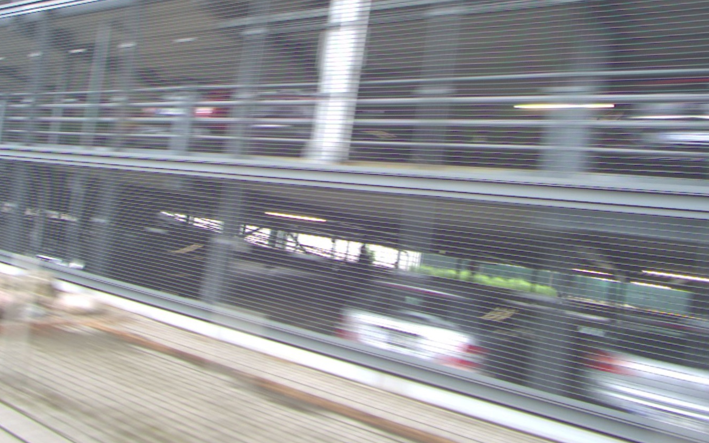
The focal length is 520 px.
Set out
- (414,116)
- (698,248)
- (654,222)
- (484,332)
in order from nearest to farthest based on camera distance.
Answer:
(698,248) < (654,222) < (414,116) < (484,332)

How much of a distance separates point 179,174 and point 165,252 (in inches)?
40.8

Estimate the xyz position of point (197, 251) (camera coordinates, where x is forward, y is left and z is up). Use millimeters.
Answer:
(6659, 2043, -380)

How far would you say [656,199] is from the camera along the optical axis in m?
4.43

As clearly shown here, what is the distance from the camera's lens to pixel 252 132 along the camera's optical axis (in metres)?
6.50

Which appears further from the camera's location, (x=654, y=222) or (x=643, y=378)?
(x=643, y=378)

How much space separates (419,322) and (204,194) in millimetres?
3108

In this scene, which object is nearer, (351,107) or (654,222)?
(654,222)

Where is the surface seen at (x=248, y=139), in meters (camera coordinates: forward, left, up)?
(6.54, 1.34, 1.00)

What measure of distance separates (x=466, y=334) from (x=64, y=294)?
19.8 feet

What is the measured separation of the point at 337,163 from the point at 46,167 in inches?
258

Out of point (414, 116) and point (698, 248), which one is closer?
point (698, 248)

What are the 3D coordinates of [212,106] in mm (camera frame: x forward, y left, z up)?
(7115, 1966, 1515)

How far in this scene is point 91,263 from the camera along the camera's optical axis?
24.9 ft

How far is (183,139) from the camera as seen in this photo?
7158 mm

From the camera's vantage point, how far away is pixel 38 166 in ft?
28.1

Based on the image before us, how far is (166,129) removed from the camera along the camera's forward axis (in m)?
7.13

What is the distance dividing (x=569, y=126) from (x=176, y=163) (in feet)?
15.9

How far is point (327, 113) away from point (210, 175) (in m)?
1.86

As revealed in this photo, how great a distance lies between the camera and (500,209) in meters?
5.55

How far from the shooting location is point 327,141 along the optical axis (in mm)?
5995

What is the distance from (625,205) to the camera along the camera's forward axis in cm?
454

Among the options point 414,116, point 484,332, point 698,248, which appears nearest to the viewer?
point 698,248
